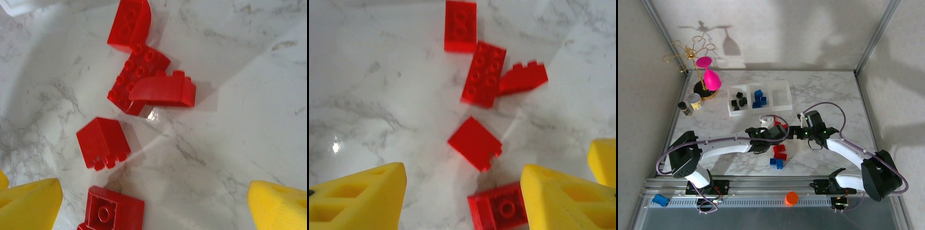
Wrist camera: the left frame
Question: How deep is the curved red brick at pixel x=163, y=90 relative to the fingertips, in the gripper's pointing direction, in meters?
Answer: Around 0.069 m

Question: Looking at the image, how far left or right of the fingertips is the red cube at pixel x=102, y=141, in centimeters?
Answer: 4.7 cm left

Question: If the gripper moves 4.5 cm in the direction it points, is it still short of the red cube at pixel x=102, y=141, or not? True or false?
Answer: True

